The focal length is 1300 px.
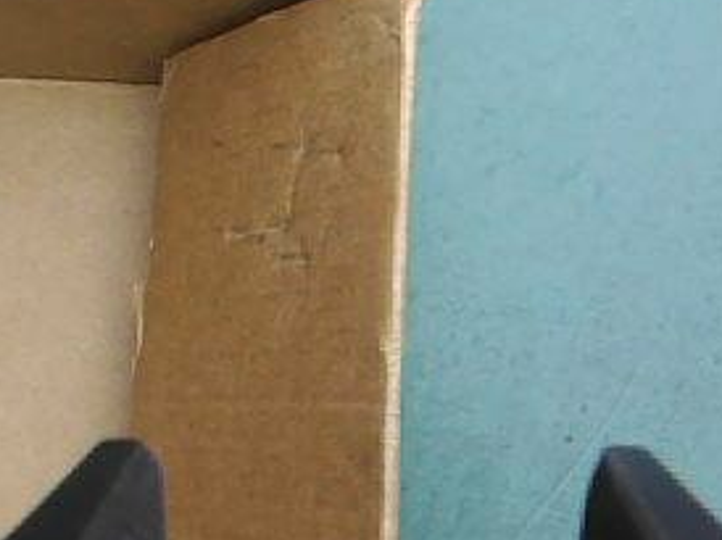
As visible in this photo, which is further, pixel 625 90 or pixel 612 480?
pixel 625 90

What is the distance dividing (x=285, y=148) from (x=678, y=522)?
0.628 feet

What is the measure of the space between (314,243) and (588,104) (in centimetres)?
13.5

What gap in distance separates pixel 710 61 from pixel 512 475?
132mm

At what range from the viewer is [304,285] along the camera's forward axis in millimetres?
270

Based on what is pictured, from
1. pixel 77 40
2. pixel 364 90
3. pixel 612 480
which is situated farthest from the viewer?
pixel 77 40

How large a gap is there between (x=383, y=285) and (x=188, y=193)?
0.096 metres

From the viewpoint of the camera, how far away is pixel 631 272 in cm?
36.4

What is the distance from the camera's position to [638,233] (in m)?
0.366

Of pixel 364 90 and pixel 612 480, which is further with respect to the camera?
pixel 364 90

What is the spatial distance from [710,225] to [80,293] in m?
0.176

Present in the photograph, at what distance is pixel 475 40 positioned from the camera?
0.375 metres

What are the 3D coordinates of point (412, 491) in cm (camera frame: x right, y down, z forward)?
(1.4, 5.9, 35.3)

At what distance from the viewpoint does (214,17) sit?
0.307 m

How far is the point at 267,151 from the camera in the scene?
0.291m

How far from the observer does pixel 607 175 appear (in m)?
0.369

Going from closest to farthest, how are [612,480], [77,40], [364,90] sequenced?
1. [612,480]
2. [364,90]
3. [77,40]

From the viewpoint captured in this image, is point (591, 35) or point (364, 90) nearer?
point (364, 90)

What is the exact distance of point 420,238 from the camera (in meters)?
0.364

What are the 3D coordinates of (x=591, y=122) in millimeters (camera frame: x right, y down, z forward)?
(66, -42, 372)

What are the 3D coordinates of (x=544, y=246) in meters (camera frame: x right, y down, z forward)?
(0.051, -0.007, 0.365)

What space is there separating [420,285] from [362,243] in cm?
11.0

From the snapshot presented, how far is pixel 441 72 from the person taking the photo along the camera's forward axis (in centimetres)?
37.3
